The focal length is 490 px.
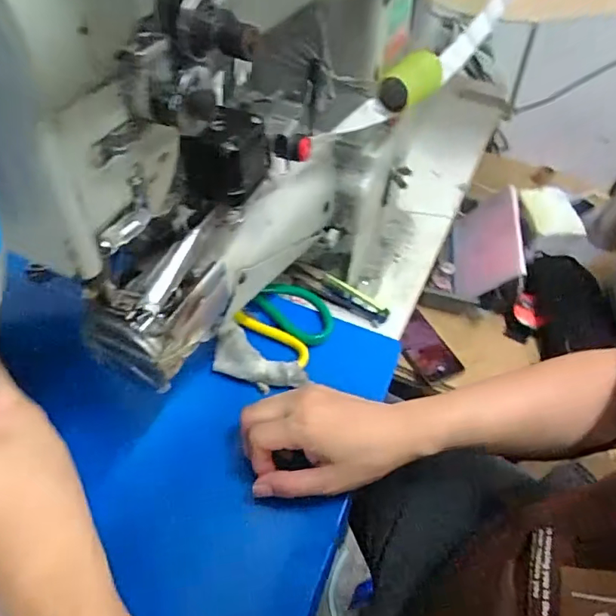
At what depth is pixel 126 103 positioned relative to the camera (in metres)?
0.210

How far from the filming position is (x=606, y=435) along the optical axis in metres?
0.412

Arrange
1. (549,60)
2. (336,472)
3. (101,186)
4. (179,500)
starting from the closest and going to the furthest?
(101,186) < (336,472) < (179,500) < (549,60)

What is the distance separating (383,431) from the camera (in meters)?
0.396

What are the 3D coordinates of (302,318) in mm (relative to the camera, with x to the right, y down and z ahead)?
(-6, 11, 507)

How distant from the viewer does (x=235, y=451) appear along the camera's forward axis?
1.471 ft

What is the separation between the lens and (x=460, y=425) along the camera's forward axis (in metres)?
0.407

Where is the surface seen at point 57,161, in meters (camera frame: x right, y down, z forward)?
(-0.095, -0.055, 0.187)

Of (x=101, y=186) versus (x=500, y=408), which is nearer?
(x=101, y=186)

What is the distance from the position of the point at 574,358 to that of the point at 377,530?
0.854ft

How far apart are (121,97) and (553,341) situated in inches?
33.08

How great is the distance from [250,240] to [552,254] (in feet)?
2.652

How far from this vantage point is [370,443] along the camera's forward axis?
38.9 centimetres

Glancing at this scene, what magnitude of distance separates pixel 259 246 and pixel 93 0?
239 mm

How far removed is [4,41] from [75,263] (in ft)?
0.316

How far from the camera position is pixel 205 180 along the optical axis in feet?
1.006

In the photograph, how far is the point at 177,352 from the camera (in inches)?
12.73

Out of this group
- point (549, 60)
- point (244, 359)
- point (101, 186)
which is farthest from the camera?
point (549, 60)

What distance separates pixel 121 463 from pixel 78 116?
12.58 inches

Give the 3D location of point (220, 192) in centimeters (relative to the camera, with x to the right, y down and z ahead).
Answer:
(-5.6, -7.4, 31.7)

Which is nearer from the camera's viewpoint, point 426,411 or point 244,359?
point 426,411

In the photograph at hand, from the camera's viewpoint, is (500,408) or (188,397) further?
(188,397)

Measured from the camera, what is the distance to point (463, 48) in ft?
1.765
